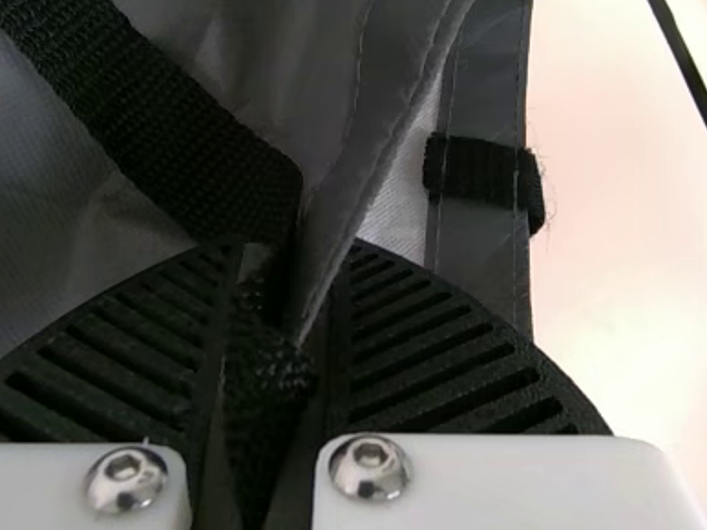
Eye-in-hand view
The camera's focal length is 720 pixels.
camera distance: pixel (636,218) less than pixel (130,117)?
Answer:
nope
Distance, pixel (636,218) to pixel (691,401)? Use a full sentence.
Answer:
Measured point to point, pixel (636,218) and pixel (691,401) are 11.1 centimeters apart.
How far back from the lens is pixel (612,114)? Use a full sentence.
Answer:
Along the camera's viewing axis, pixel (612,114) is 45.0 centimeters out.
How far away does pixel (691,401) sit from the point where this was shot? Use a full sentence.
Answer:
The z-distance from the camera to pixel (691,401) is 42.8 centimeters.
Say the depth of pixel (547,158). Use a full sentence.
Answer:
The camera sees pixel (547,158) at a depth of 41.9 centimeters.
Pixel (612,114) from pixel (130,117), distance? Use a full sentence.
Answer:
The straight-line distance between pixel (612,114) and pixel (130,117) is 36.9 centimeters.
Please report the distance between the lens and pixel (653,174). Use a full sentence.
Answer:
Along the camera's viewing axis, pixel (653,174) is 45.4 centimeters out.
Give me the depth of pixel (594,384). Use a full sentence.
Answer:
In camera coordinates, pixel (594,384) has a depth of 40.0 centimeters.
